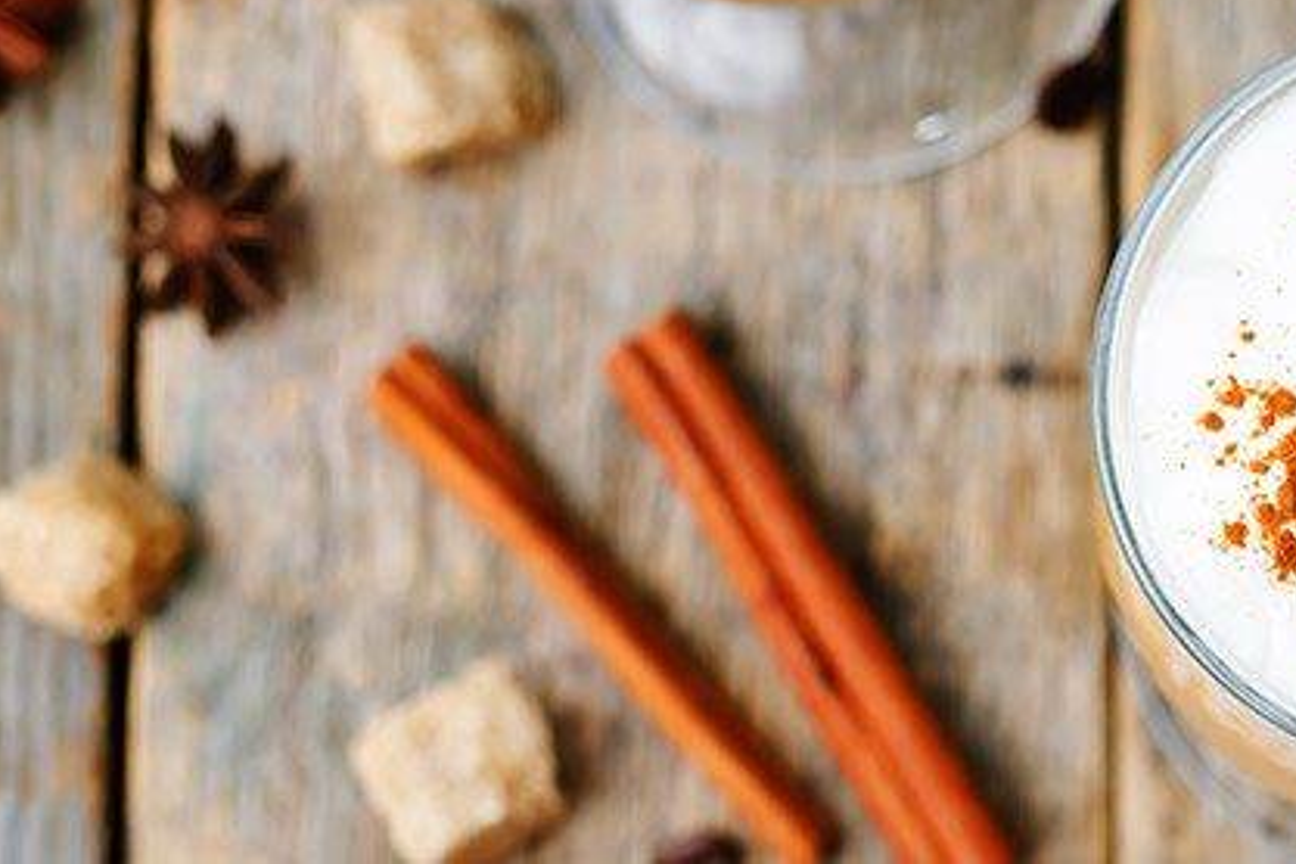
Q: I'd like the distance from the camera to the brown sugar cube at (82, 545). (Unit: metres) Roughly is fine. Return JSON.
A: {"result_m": 0.39}
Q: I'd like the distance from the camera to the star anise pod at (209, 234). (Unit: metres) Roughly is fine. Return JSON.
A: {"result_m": 0.40}
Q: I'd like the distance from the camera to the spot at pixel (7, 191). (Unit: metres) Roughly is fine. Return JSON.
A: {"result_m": 0.41}
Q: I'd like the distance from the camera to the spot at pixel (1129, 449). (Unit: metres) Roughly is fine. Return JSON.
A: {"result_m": 0.32}
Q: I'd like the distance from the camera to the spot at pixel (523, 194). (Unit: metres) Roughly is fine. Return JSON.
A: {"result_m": 0.41}
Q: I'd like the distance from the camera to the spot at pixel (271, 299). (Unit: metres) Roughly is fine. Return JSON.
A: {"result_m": 0.41}
